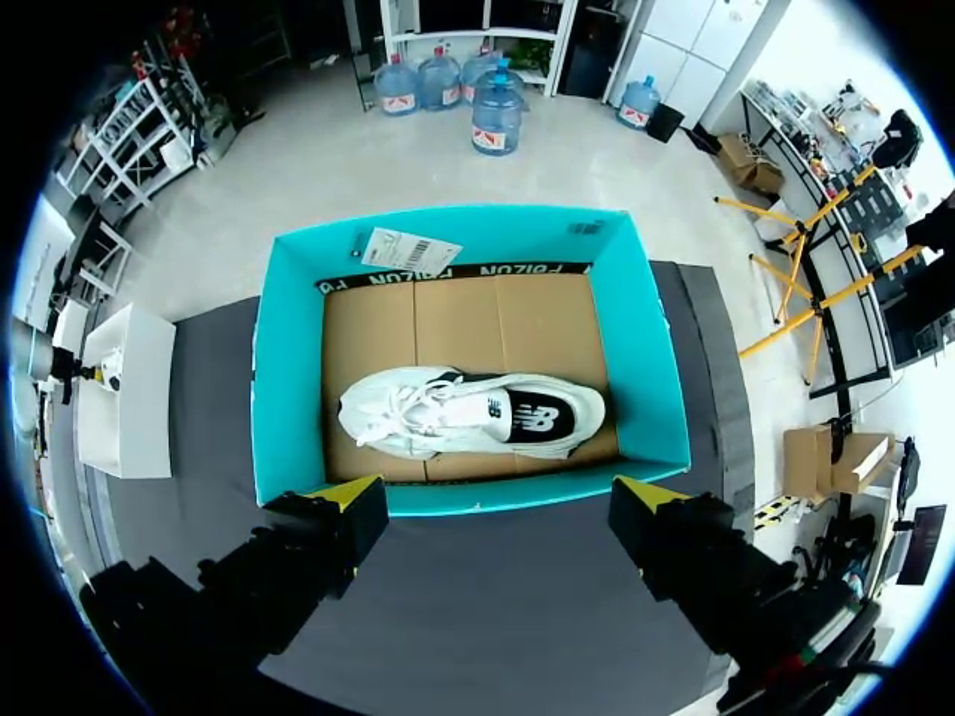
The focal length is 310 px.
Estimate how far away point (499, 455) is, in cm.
37.6
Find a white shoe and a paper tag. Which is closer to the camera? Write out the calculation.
White shoe: at (415, 413), depth ≈ 30.0 cm
Paper tag: at (393, 249), depth ≈ 33.5 cm
Compare the depths: 30.0 < 33.5
Closer to the camera: white shoe
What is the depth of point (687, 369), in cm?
43.7
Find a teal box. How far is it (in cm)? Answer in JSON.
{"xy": [314, 257], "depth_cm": 31.4}
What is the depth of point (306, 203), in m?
1.33
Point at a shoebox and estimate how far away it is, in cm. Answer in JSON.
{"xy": [534, 290], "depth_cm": 43.2}
